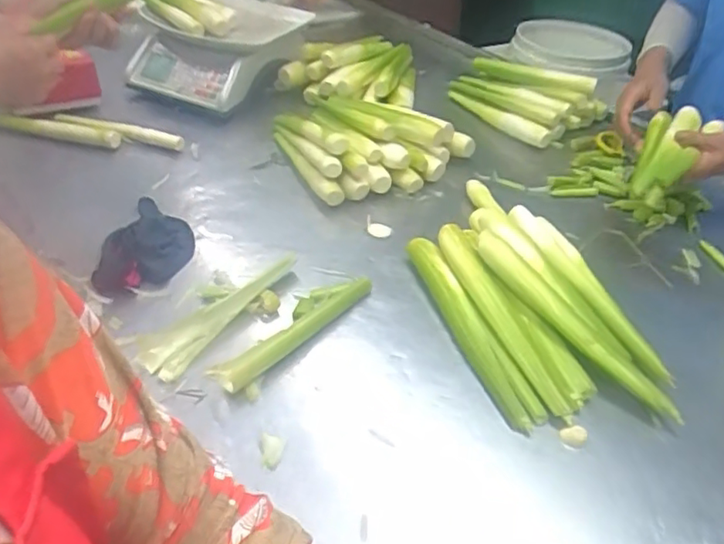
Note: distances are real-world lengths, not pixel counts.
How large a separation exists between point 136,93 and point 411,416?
0.818m

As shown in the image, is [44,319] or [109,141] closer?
[44,319]

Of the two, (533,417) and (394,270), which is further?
(394,270)

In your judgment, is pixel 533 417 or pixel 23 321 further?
pixel 533 417

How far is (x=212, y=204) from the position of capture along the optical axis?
0.897 metres

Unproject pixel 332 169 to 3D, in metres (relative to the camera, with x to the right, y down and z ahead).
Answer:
(-0.044, -0.151, 0.909)

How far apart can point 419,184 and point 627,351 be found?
41.2cm

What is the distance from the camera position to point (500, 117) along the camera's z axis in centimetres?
113.6

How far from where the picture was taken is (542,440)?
2.063 ft

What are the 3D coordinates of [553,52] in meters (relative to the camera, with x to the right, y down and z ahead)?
(0.403, -0.459, 1.303)

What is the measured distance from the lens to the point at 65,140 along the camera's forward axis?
3.212 ft

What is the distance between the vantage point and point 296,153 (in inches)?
38.45

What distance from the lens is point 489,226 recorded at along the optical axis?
800 mm

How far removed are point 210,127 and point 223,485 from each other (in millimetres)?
807

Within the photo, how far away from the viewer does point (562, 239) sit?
0.837 m

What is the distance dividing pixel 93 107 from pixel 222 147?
0.278 m

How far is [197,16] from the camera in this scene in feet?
3.623

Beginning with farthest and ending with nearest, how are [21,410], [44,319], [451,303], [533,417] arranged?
[451,303] > [533,417] > [44,319] > [21,410]

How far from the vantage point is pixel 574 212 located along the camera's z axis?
96.5cm

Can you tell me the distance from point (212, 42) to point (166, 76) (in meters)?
0.113

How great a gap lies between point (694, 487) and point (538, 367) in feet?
0.609

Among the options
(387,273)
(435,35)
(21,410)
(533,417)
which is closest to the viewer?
(21,410)

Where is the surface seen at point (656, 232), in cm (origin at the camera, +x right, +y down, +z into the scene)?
(44.9, -5.9, 93.3)
